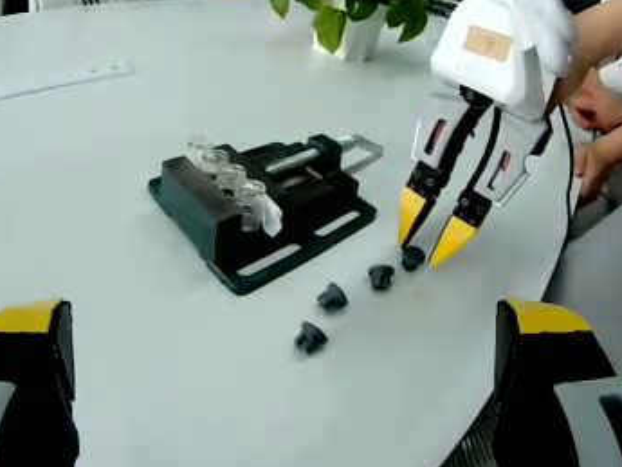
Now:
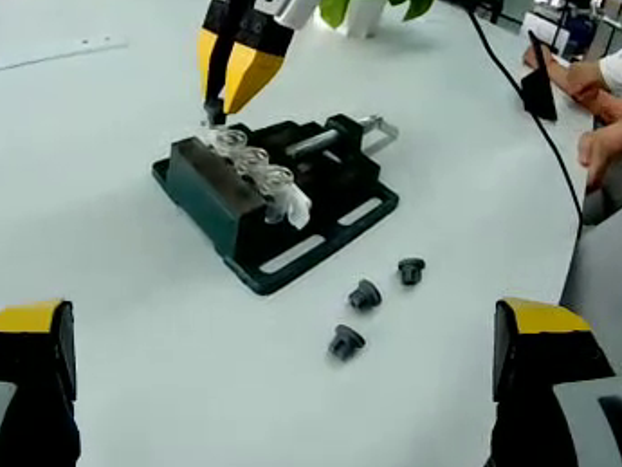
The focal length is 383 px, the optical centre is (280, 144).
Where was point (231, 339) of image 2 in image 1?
[208, 332]
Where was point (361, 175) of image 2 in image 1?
[339, 190]
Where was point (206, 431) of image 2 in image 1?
[179, 409]
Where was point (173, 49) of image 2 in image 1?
[179, 76]
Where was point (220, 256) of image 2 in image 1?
[204, 261]
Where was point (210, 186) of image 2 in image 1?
[195, 199]
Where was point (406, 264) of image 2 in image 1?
[375, 270]
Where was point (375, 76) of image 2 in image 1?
[368, 98]
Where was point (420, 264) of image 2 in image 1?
[389, 270]
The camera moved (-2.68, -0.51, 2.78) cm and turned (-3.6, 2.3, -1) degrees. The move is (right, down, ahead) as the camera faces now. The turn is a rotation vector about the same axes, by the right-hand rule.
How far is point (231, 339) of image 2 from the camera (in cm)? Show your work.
Match in image 1: (208, 332)
Lens distortion: too large to triangulate
Depth by eye ≈ 17.9 cm
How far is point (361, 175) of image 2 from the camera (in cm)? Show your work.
Match in image 1: (339, 190)
Lens distortion: small
Corrected for the turn = (339, 190) rotated by (3.6, -2.3, 1) degrees = (322, 166)
Disparity in x = 322 − 361 = -39 px
Pixels from centre = 322 − 280 = 42 px
Depth = (focal length × move right − pixels from centre × move ahead) / disparity = (383 × (-2.68) − 42 × 2.78) / (-39) = (-1026.44 − 116.76) / (-39) = -1143.2 / (-39) = 29.3 cm
